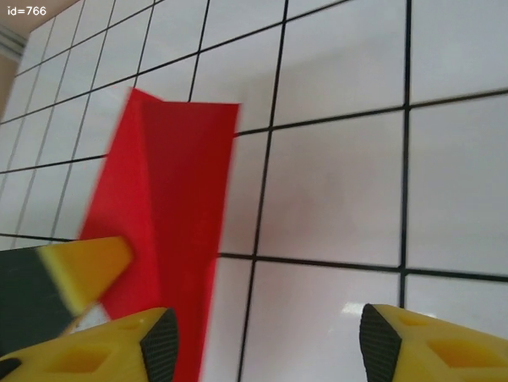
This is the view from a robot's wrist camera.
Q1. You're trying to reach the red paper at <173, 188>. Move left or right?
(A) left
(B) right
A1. A

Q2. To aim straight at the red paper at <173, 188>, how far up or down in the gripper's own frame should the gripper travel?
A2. 8 mm up.

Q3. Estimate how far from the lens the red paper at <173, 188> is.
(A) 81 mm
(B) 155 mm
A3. B

